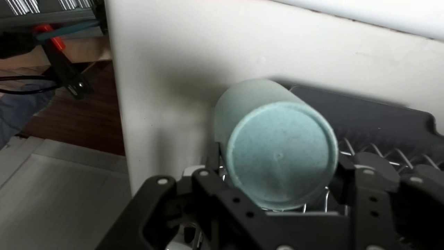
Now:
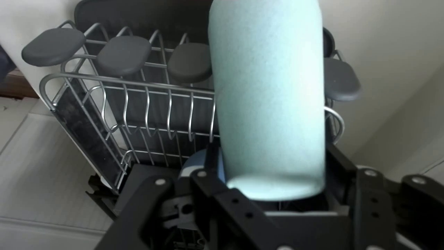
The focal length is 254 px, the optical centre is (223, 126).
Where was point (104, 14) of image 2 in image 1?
hidden
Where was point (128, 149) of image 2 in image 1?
hidden
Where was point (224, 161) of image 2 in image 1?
moved
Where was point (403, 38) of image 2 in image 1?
out of view
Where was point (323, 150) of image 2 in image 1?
moved
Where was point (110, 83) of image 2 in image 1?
hidden
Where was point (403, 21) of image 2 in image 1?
out of view
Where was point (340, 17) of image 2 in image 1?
out of view
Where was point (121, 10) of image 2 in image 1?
hidden
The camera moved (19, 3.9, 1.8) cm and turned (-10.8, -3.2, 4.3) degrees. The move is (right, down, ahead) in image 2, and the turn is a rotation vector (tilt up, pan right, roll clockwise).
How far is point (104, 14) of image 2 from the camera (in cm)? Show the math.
Same point in image 1: hidden, so can't triangulate
Depth ≈ 27.7 cm
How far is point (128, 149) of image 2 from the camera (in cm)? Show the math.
Same point in image 1: hidden, so can't triangulate
Depth ≈ 49.5 cm
